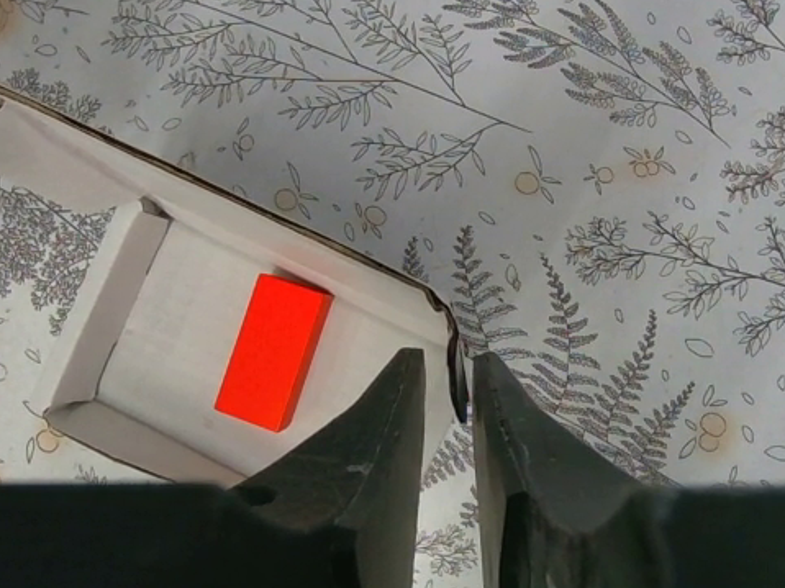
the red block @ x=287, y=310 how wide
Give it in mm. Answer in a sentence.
I'd estimate 27mm.
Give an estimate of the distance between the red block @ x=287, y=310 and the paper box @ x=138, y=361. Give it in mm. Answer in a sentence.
The distance is about 64mm.
